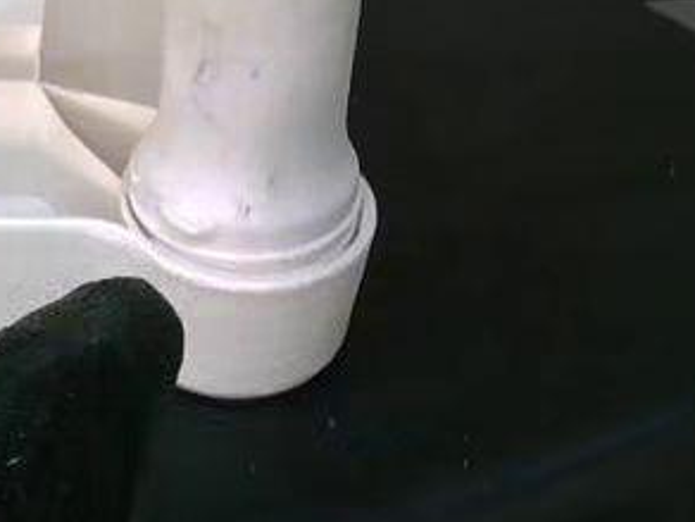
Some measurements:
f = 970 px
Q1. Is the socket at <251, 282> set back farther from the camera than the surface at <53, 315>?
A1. Yes

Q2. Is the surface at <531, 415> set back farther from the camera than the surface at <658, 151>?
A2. No

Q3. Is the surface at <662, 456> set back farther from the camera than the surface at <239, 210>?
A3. Yes

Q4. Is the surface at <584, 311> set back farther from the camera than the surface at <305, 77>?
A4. Yes

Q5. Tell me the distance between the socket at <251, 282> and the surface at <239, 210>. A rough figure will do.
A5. 16 millimetres

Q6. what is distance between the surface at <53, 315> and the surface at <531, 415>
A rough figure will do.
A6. 176 millimetres

